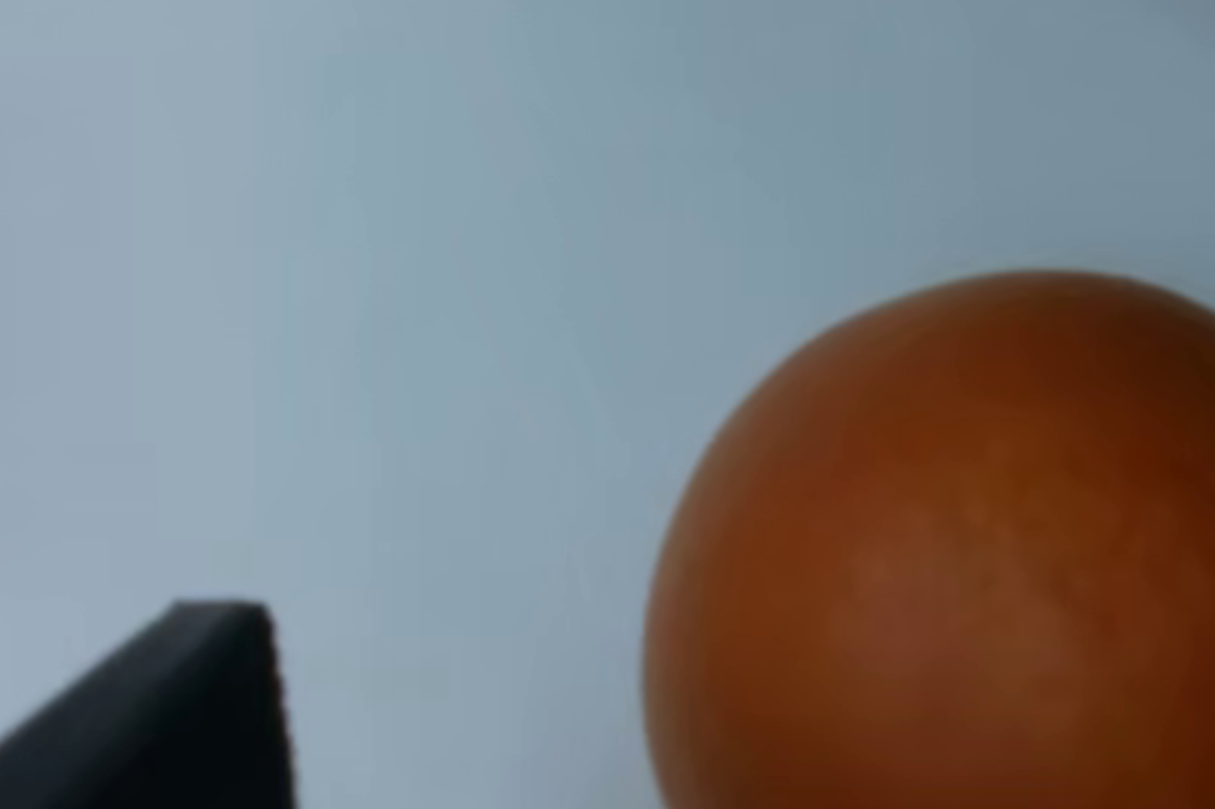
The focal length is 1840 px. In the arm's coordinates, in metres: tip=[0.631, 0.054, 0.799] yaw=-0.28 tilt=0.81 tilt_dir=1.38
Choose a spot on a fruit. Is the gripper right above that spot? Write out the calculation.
Fruit: at (1049, 598)
Going straight down, the gripper lands at: (885, 692)
Gap right in the image: about 0.012 m
Gap up in the image: about 0.006 m
Image right, in the arm's axes = (cos(yaw), sin(yaw)) = (cos(-0.28), sin(-0.28)) = (0.961, -0.276)
Image up, in the arm's axes = (-sin(yaw), cos(yaw)) = (0.276, 0.961)
Move = gap right * image right + gap up * image up = 0.012 * (0.961, -0.276) + 0.006 * (0.276, 0.961) = (0.013, 0.002) m
Target = tip + move = (0.631, 0.054) + (0.013, 0.002) = (0.644, 0.056) m
Distance to move = sqrt(0.013^2 + 0.002^2) = 0.013 m
Lined up (within 0.02 m)? 0.013 < 0.02, so yes
